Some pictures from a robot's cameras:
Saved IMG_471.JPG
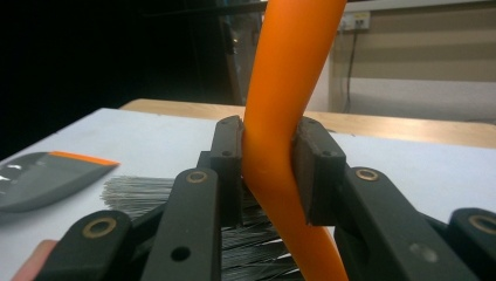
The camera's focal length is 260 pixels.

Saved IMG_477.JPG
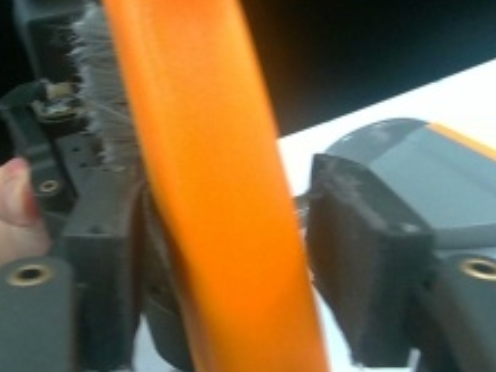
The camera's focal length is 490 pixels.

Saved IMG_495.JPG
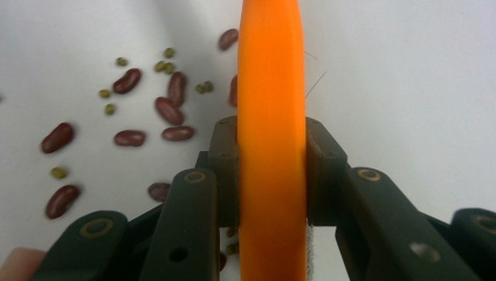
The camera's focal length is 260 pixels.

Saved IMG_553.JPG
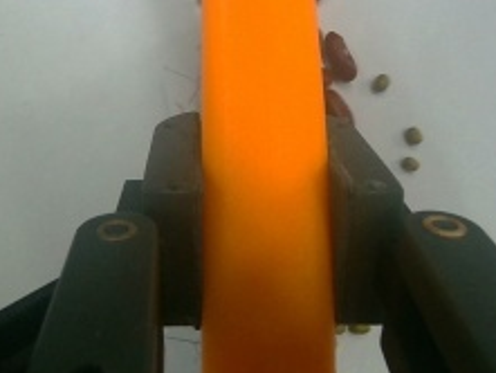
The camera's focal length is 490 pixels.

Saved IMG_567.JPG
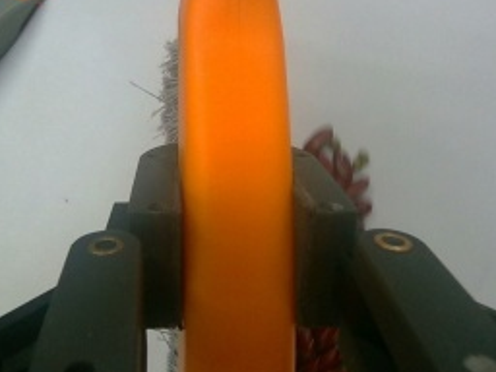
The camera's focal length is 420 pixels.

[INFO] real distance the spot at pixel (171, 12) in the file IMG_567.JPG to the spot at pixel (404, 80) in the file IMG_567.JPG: 134 mm
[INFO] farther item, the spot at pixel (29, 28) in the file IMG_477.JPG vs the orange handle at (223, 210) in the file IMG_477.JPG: the spot at pixel (29, 28) in the file IMG_477.JPG
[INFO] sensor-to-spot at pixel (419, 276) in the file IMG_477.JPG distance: 77 mm
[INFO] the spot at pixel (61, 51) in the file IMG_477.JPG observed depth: 177 mm
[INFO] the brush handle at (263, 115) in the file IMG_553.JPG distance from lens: 80 mm
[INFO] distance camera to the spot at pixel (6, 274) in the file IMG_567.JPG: 215 mm
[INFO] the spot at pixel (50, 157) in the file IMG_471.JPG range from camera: 455 mm
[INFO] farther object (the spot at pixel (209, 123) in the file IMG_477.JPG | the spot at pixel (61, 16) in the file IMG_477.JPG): the spot at pixel (61, 16) in the file IMG_477.JPG
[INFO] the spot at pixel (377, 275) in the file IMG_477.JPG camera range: 77 mm
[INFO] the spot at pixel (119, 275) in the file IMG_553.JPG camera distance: 61 mm
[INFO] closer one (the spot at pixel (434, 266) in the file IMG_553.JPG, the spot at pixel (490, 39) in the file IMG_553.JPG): the spot at pixel (434, 266) in the file IMG_553.JPG
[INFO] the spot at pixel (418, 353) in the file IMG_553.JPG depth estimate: 69 mm
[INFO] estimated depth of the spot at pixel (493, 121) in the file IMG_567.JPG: 186 mm
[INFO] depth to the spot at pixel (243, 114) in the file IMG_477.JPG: 84 mm
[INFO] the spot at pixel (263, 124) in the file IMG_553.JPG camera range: 80 mm
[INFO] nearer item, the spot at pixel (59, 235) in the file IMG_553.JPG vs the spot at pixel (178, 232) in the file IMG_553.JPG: the spot at pixel (178, 232) in the file IMG_553.JPG
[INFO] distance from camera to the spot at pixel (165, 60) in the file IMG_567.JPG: 233 mm
